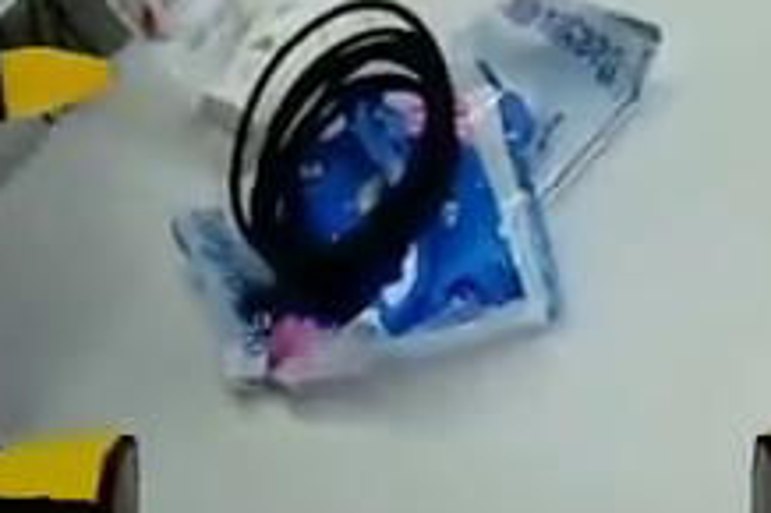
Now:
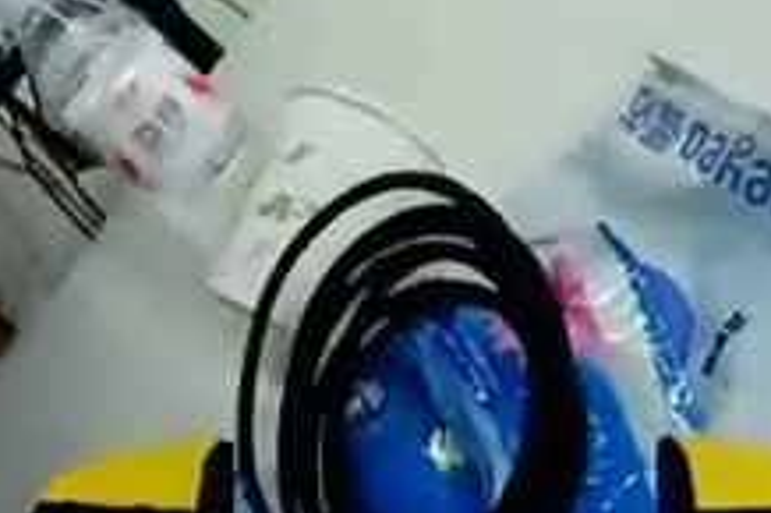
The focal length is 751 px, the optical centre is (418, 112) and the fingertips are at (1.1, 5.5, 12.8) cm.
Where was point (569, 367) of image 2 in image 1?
[452, 132]
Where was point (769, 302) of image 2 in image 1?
[580, 110]
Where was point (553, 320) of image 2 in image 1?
[446, 97]
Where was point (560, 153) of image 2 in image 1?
[459, 28]
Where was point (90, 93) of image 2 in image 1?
out of view
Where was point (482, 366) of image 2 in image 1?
[396, 125]
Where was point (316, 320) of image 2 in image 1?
[292, 101]
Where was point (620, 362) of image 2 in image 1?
[485, 142]
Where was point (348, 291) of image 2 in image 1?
[314, 84]
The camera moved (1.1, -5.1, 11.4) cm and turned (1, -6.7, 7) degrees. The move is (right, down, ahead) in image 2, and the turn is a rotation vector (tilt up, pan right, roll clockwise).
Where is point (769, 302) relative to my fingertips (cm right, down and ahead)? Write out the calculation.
In image 1: (580, 110)
Lens distortion: too large to triangulate
Estimated depth ≈ 16.2 cm
Right of the camera ≈ 8.4 cm
Down from the camera ≈ 4.6 cm
From the fingertips = (right, down, depth) - fingertips = (8.4, 4.6, 16.2) - (1.1, 5.5, 12.8) = (7.3, -0.9, 3.4) cm
Would closing now pinch that exact spot? no
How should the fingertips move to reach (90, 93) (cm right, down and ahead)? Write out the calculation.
In image 1: out of view, so can't triangulate
Estimated depth ≈ 26.9 cm
Right of the camera ≈ -12.6 cm
Down from the camera ≈ -0.7 cm
From the fingertips = (right, down, depth) - fingertips = (-12.6, -0.7, 26.9) - (1.1, 5.5, 12.8) = (-13.7, -6.2, 14.1) cm
Would closing now pinch that exact spot? no
